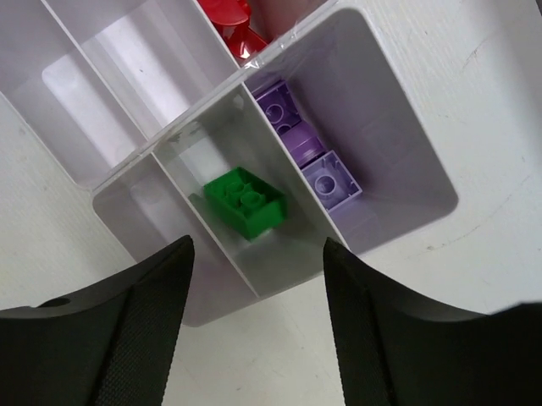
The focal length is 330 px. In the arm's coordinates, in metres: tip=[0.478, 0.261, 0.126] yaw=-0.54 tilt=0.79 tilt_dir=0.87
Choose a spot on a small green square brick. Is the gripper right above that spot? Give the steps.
Small green square brick: at (241, 189)
Where the gripper would land: (249, 231)
Error right in the picture: about -0.002 m
Error up in the picture: about 0.021 m
Picture right, in the arm's axes = (cos(yaw), sin(yaw)) = (cos(-0.54), sin(-0.54)) = (0.858, -0.514)
Picture up, in the arm's axes = (-sin(yaw), cos(yaw)) = (0.514, 0.858)
Move = error right * picture right + error up * picture up = -0.002 * (0.858, -0.514) + 0.021 * (0.514, 0.858) = (0.009, 0.019) m
Goal = tip + move = (0.478, 0.261) + (0.009, 0.019) = (0.487, 0.280) m
Distance to move = sqrt(0.009^2 + 0.019^2) = 0.021 m
Lined up (within 0.02 m)? 0.021 >= 0.02, so no
